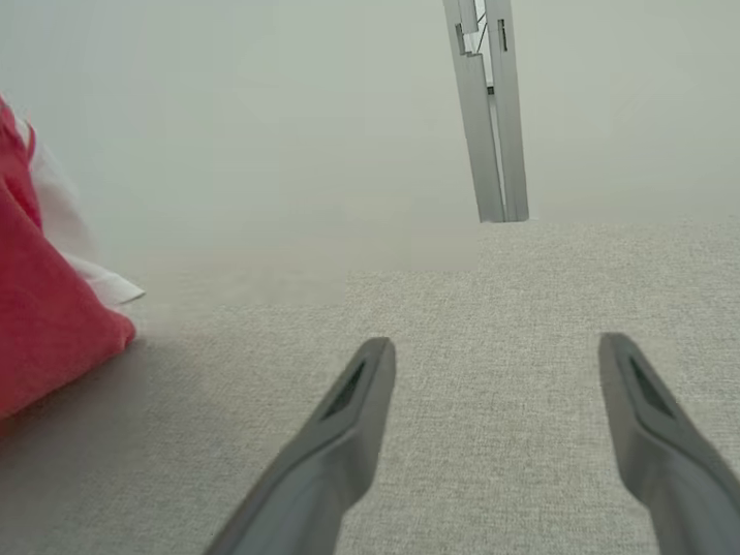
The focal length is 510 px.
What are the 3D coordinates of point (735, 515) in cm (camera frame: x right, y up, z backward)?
(4.7, -3.1, -5.6)

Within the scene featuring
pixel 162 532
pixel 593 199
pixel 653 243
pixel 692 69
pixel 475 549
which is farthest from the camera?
pixel 593 199

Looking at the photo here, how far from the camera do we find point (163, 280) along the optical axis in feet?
1.560

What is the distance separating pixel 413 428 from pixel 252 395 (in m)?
0.101

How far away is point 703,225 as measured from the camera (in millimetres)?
343

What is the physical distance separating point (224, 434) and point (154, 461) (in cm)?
3.5

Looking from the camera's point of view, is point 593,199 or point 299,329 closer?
point 299,329

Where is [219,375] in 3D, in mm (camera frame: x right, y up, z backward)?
(-86, -58, -319)

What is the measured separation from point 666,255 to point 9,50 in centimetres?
100.7

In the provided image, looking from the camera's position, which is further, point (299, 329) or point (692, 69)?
point (692, 69)

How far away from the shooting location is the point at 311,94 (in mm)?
756

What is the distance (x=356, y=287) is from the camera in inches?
14.67

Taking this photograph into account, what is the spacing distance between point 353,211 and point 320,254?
1.287 ft

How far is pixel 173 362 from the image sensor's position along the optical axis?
1.138 feet

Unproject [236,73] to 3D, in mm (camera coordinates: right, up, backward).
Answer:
(-182, 285, -782)

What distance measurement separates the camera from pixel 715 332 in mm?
235

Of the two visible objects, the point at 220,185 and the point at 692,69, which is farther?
the point at 220,185

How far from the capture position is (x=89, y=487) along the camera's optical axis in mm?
271

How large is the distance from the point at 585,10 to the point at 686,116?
179 millimetres

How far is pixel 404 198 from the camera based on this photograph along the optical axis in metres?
0.782

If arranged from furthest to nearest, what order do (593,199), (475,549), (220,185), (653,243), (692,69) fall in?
(220,185) → (593,199) → (692,69) → (653,243) → (475,549)

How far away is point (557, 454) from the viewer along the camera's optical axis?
0.200m

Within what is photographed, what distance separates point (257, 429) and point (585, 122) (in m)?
0.568
